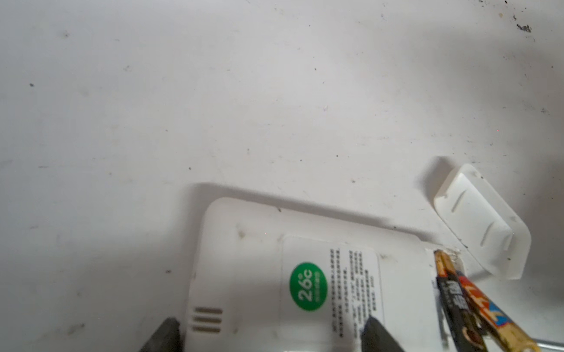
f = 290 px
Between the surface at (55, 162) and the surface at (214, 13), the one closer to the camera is the surface at (55, 162).
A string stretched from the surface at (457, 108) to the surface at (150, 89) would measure 20 centimeters.
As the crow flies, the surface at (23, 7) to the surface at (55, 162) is 7 centimeters.
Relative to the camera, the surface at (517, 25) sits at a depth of 32 centimeters.
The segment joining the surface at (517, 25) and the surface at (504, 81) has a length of 12 centimeters.
